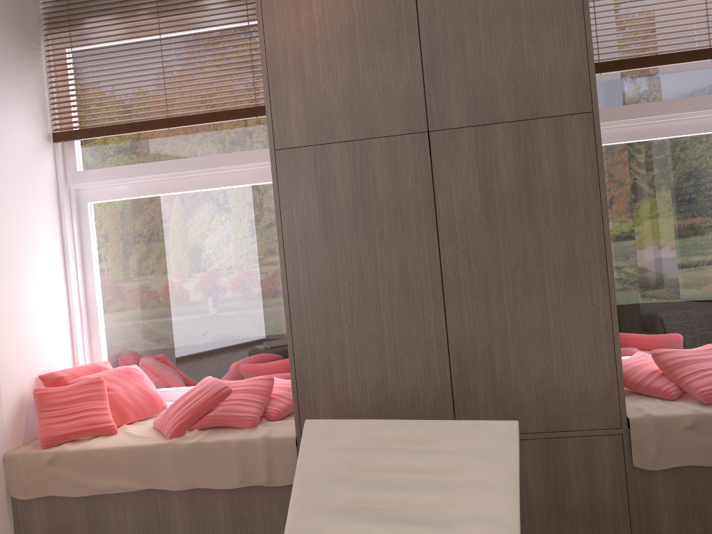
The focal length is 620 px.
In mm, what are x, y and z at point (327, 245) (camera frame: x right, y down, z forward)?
(-127, -93, 2706)

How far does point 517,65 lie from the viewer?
2.59 meters

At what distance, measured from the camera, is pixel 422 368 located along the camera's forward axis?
266 cm

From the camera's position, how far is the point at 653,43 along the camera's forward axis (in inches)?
124

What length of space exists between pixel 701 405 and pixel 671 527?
0.52 metres

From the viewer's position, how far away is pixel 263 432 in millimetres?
2785

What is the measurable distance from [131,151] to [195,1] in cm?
90

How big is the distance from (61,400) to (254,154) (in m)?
1.61

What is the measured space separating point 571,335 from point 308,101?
1.51 metres

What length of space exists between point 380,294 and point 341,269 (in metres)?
0.20

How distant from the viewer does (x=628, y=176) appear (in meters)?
3.22

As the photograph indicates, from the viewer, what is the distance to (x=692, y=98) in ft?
10.2

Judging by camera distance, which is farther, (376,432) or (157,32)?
(157,32)

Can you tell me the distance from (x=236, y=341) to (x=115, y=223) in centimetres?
99

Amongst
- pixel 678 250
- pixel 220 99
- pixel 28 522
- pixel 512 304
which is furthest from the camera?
pixel 220 99

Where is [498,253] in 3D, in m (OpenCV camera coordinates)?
(0.61, -0.06, 2.61)

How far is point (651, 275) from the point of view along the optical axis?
10.6 ft

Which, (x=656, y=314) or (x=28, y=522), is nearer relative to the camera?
(x=28, y=522)

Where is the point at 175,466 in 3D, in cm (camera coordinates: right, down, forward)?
(-81, 90, 278)

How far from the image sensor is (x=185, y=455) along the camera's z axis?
2783 mm

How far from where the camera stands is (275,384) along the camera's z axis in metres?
3.33

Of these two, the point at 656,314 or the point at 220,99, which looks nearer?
the point at 656,314

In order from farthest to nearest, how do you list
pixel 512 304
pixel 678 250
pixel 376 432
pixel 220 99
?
pixel 220 99
pixel 678 250
pixel 512 304
pixel 376 432
